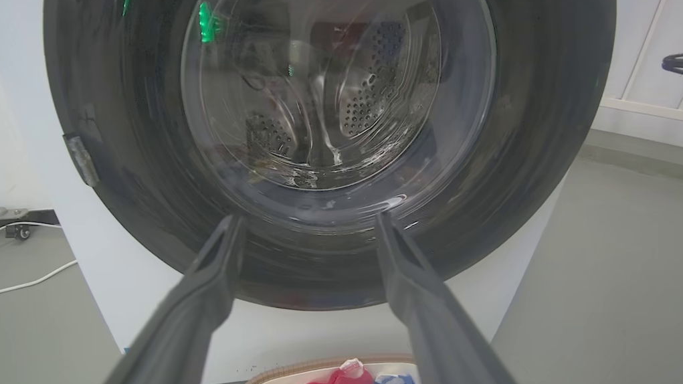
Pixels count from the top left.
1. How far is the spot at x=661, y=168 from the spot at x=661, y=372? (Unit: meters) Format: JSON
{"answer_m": 1.196}
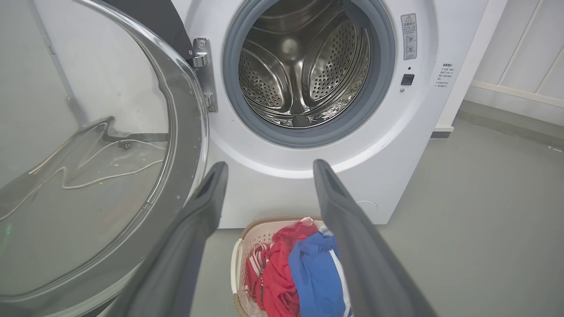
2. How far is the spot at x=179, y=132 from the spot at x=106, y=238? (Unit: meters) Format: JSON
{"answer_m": 0.166}
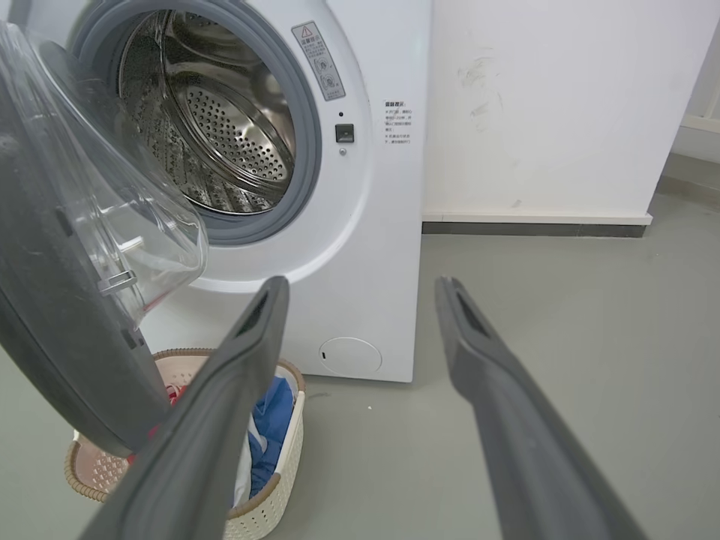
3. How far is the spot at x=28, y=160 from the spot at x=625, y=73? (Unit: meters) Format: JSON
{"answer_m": 1.133}
